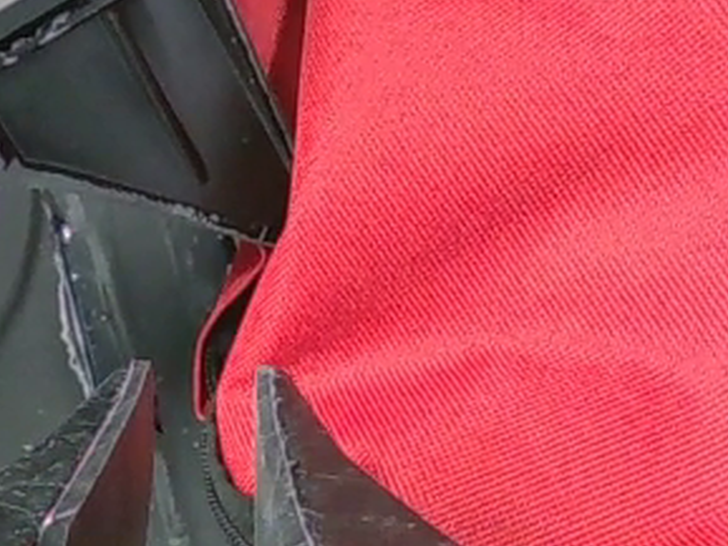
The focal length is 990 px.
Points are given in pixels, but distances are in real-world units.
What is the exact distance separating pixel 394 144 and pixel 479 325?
34 millimetres

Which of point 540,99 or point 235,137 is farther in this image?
point 235,137

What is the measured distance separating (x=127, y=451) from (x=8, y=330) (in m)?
0.242

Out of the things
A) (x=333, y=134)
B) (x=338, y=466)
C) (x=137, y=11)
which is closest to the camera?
(x=338, y=466)

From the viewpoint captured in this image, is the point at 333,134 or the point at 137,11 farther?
the point at 137,11

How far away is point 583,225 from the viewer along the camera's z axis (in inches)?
6.50

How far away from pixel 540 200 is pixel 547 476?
4.5 centimetres

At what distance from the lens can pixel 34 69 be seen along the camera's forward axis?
206 millimetres

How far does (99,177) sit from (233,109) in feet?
0.115

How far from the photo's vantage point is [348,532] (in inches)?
3.38

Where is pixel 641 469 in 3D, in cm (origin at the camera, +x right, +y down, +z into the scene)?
(4.0, 2.9, 15.2)

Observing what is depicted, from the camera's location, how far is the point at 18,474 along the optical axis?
0.098 m

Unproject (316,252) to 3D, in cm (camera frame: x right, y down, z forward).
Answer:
(-0.9, -0.3, 17.2)

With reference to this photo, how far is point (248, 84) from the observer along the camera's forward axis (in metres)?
0.230

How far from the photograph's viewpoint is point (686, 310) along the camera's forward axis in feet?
0.519

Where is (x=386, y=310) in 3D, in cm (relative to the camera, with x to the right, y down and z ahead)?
(0.3, 0.6, 17.0)

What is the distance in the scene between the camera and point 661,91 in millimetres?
163

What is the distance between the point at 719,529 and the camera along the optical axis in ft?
0.484

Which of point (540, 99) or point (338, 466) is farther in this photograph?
point (540, 99)

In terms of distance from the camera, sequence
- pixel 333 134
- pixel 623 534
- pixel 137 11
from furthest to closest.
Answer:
1. pixel 137 11
2. pixel 333 134
3. pixel 623 534

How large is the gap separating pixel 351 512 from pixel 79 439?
0.036 meters

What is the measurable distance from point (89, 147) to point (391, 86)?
8.0cm

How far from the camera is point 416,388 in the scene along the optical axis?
16.4cm
